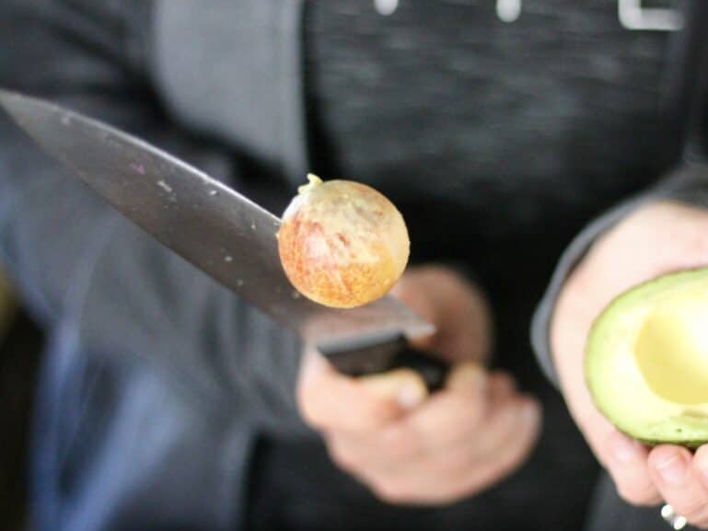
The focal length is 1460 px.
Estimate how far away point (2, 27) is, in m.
0.79
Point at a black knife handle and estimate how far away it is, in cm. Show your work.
Position in the image: (391, 362)
Opposite edges: (324, 355), (448, 366)
Size in pixels = √((448 − 324)² + (366 − 355)²) = 124 px
Physical size ≈ 5.2 cm
Distance from the camera = focal length × physical size ÷ size in pixels = 1460 × 5.2 ÷ 124 = 61.2 cm
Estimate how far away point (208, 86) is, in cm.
75.1
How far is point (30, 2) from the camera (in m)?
0.79
